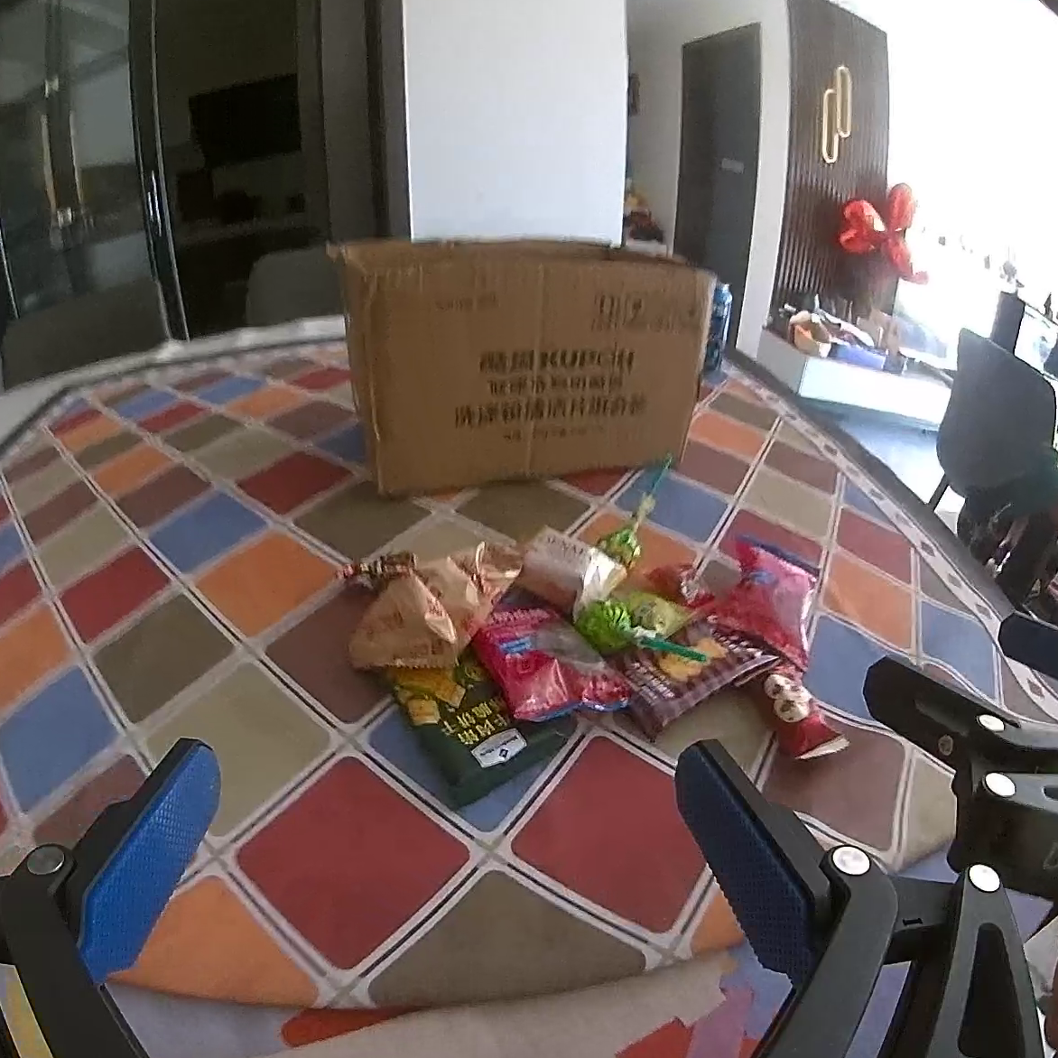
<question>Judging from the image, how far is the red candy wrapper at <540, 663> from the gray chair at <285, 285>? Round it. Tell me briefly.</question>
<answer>Close to 76 cm.</answer>
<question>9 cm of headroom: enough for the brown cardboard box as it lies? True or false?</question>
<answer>False.</answer>
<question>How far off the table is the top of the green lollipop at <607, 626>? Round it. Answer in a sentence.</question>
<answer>It reaches 3 cm.</answer>
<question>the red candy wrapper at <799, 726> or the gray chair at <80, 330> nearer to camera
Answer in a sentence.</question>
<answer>The red candy wrapper is the nearer one.</answer>
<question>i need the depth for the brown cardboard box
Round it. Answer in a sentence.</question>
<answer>Its depth is about 30 cm.</answer>
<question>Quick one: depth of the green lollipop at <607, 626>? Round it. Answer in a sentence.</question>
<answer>That's 24 cm.</answer>
